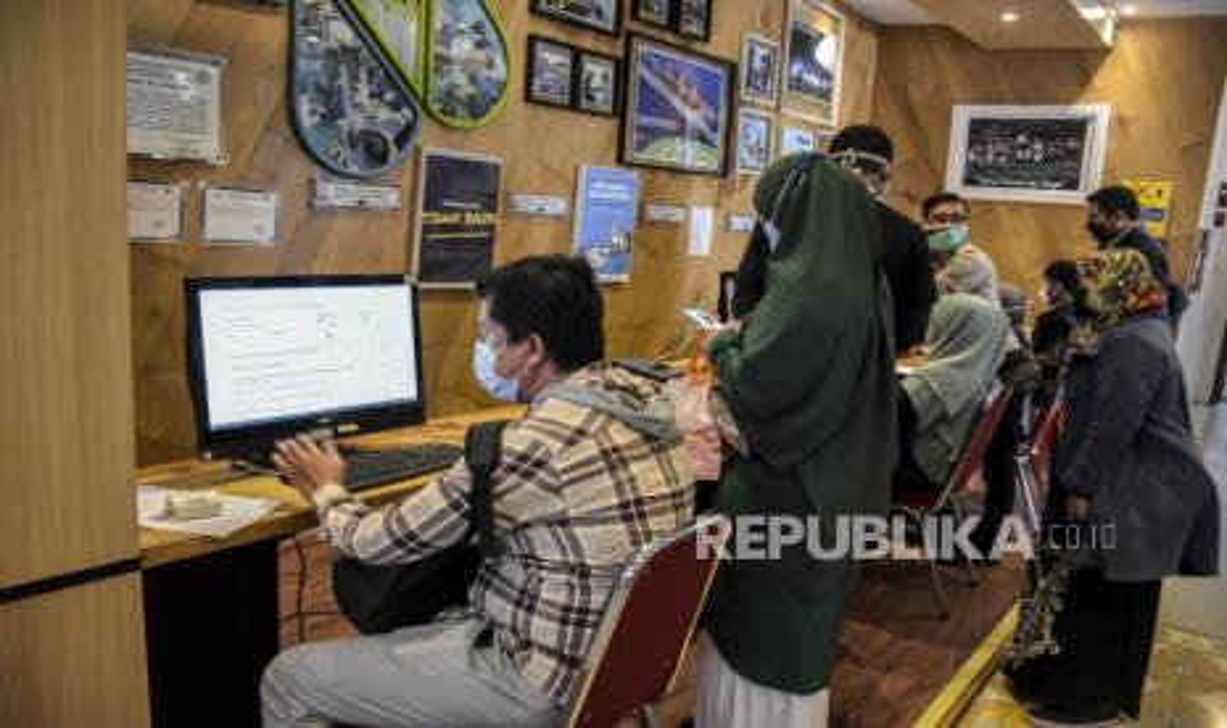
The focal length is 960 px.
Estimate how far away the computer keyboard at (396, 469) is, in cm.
196.6
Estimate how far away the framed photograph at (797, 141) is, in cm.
446.1
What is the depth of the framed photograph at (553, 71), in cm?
294.1
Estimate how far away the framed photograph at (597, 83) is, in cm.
316.6
